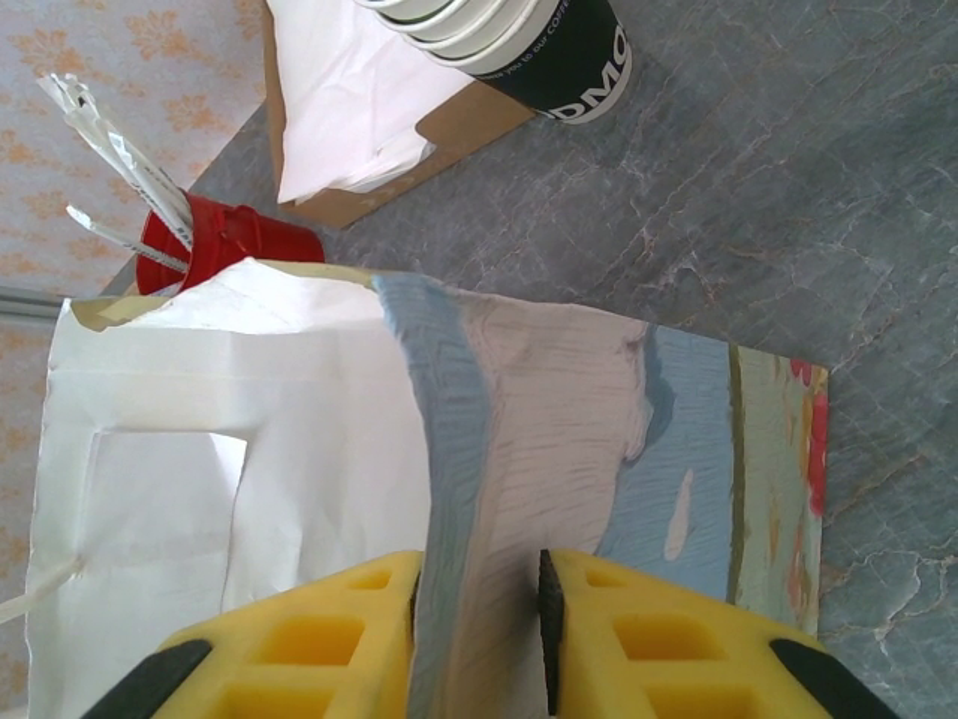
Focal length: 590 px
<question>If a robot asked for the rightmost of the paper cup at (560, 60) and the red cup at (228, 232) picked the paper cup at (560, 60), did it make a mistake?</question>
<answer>no</answer>
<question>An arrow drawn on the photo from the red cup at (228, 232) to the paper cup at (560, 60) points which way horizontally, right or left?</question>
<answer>right</answer>
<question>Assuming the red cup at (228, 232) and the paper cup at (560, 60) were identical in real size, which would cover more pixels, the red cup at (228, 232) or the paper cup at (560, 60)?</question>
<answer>the paper cup</answer>
